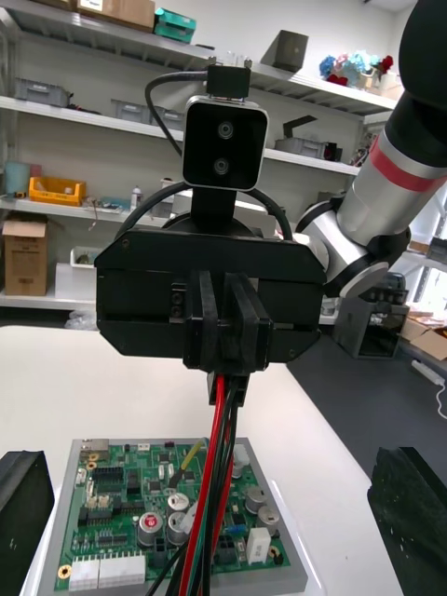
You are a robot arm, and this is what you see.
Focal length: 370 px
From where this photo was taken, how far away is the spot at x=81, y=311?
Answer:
100.0 in
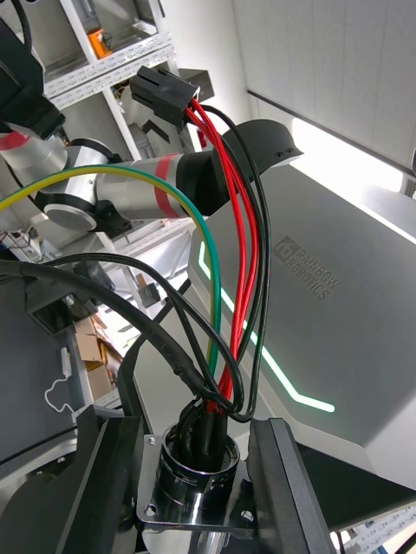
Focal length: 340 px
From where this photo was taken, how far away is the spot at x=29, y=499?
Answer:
12.2 in
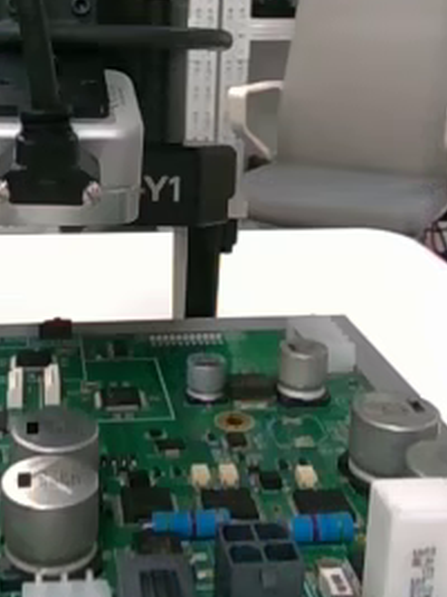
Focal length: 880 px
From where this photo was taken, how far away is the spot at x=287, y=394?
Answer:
9.0 in
